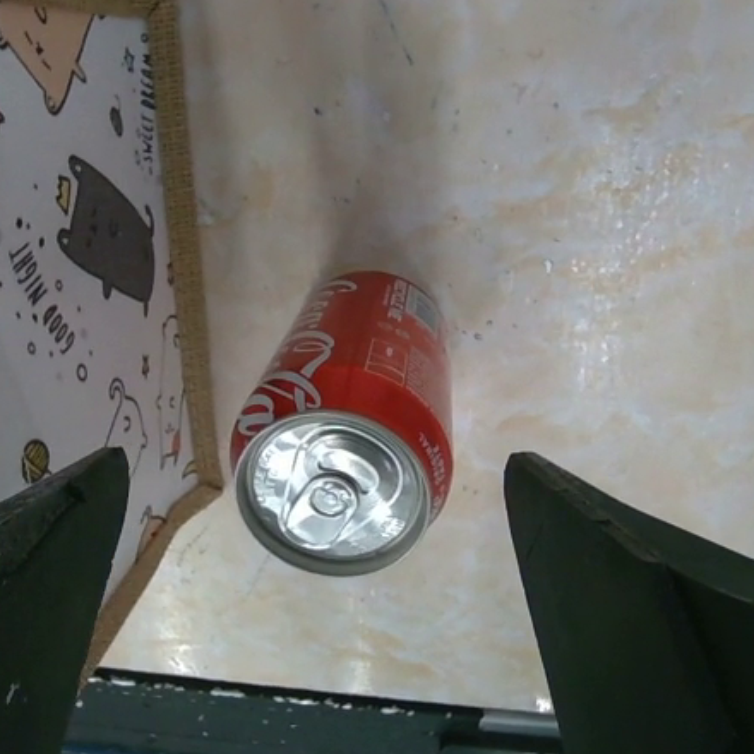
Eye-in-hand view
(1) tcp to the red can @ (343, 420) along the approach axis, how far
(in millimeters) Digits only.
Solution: 20
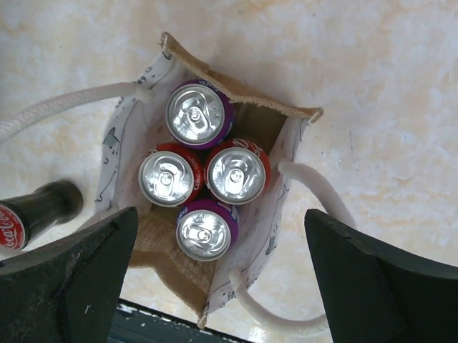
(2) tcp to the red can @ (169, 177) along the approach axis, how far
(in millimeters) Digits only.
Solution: 87
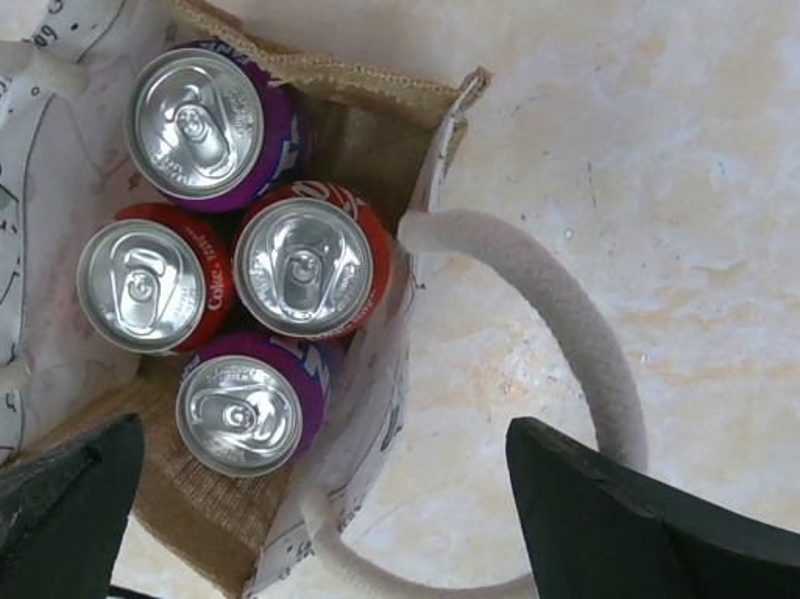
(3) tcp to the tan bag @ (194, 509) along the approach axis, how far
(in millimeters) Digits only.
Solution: 29
